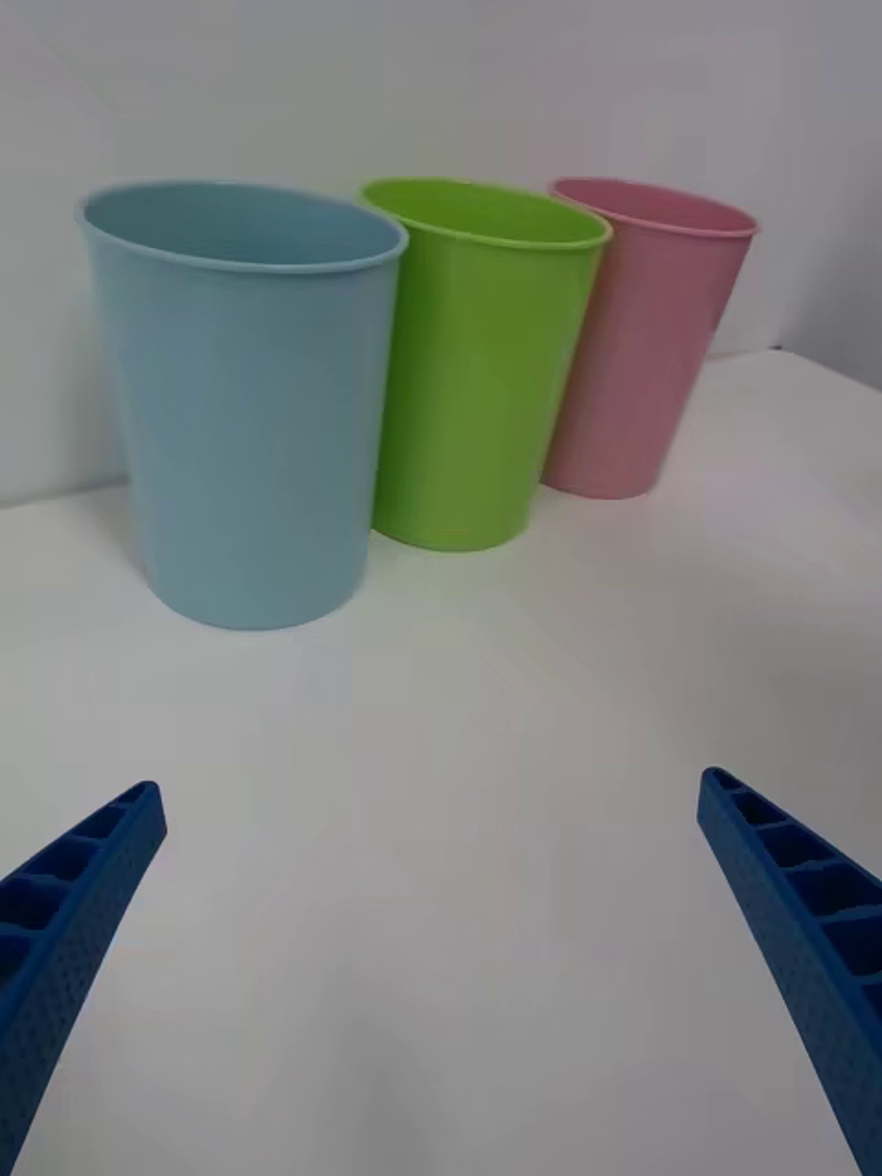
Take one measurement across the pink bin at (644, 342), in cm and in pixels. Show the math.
Actual span ≈ 25.7 cm
Edges: (646, 491), (654, 186)
Apparent span = √((654 - 646)² + (491 - 186)²) = 305 px
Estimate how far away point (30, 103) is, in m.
0.357
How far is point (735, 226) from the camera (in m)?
0.589
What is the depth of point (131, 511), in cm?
49.2
